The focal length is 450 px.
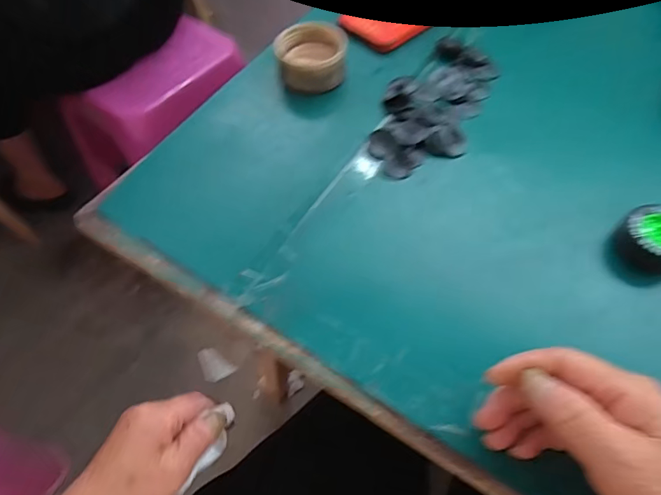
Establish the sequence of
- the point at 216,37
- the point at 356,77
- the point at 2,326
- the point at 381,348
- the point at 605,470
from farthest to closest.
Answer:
1. the point at 2,326
2. the point at 216,37
3. the point at 356,77
4. the point at 381,348
5. the point at 605,470

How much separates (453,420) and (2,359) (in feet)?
3.829

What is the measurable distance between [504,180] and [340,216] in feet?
0.468

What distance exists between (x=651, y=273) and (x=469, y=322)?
147 mm

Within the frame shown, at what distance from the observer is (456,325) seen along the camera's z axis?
312 millimetres

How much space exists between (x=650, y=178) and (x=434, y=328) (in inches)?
9.67

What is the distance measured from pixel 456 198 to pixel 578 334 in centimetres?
13.6

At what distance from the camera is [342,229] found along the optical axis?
34.8cm

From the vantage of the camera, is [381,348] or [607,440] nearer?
[607,440]

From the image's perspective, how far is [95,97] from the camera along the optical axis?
0.805 m

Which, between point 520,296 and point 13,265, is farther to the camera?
point 13,265

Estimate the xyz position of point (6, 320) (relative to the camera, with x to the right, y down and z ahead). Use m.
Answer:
(-0.791, 0.179, 1.091)

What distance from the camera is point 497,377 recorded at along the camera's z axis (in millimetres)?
243

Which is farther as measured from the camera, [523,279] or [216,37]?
[216,37]

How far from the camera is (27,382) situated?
1034mm

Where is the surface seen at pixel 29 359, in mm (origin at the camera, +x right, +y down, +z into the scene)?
(-712, 264, 1060)

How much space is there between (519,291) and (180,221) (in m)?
0.264

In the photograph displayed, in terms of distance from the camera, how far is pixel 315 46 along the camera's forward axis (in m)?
0.450

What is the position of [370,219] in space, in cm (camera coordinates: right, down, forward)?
(3.2, -2.2, 35.5)

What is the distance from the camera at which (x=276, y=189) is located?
14.74 inches

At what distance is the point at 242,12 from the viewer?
1.474 meters

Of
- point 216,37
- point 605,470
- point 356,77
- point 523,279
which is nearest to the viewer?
point 605,470

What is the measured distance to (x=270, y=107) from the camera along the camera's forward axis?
43.2 cm
